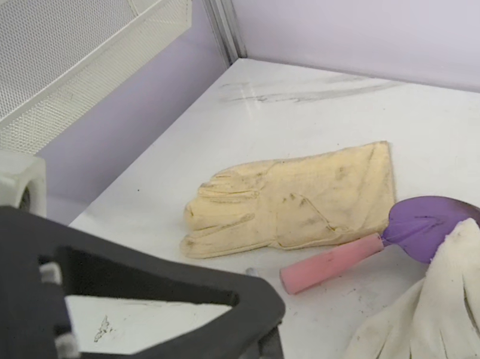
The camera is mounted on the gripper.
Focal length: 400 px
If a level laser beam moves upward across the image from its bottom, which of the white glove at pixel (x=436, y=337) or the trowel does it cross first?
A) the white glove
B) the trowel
A
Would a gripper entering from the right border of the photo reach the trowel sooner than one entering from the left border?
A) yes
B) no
A
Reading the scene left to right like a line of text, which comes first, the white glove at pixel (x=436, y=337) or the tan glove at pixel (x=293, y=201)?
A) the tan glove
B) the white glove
A
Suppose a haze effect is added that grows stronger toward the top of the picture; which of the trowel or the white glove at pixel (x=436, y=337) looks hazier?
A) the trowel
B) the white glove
A
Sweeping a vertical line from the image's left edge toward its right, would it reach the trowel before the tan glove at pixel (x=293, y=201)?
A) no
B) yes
A
